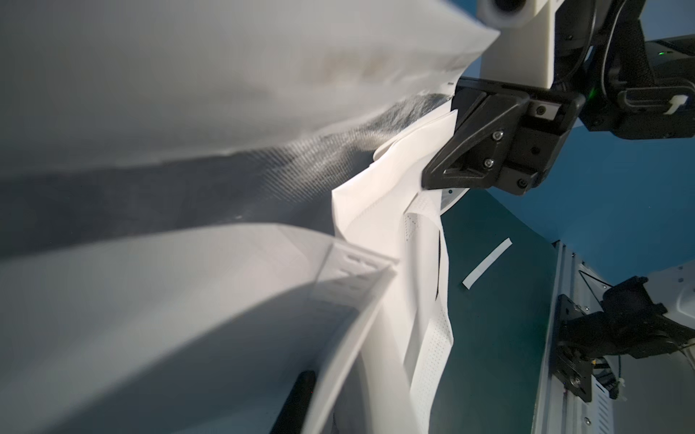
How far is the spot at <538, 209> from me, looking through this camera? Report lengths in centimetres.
65.0cm.
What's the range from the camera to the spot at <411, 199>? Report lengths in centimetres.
17.0cm.
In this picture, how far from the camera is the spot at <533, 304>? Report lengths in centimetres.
46.3cm.
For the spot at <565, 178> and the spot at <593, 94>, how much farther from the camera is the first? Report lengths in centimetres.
38.4cm.
